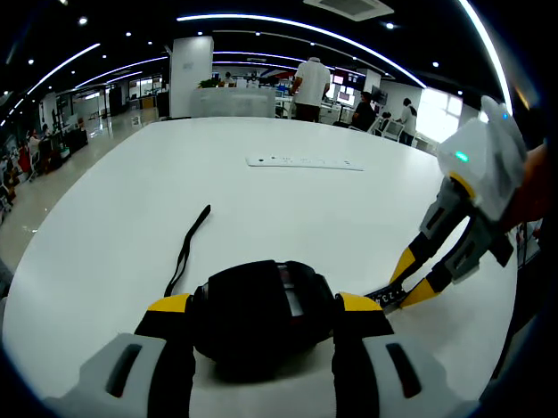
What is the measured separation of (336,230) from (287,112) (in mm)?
3470

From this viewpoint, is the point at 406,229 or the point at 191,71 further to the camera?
the point at 191,71

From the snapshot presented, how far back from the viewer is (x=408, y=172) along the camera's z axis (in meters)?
0.56

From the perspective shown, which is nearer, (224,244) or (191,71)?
(224,244)

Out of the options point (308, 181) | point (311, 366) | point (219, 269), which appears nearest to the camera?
point (311, 366)

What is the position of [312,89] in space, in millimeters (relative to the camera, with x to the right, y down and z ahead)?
(510, -1775, 2376)

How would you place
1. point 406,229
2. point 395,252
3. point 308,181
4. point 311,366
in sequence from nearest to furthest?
point 311,366, point 395,252, point 406,229, point 308,181

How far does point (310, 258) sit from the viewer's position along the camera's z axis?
203 mm

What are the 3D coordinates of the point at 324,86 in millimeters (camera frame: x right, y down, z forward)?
(698, -1854, 2381)

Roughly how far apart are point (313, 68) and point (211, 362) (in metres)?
3.07

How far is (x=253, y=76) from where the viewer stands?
16.621 feet

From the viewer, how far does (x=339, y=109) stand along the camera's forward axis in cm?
323.7

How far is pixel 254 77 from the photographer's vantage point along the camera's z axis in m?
5.07

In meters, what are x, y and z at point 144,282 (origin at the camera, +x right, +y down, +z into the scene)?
(-0.133, 0.073, 0.143)

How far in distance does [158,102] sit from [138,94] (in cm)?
81.5

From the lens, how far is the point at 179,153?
1.317 ft

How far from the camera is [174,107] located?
4.21 m

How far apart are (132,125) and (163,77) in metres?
1.90

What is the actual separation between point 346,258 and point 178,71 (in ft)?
19.59

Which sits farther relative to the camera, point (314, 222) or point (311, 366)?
point (314, 222)

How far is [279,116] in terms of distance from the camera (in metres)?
3.05

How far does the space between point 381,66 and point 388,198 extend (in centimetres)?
723.5

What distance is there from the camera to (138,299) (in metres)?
0.13
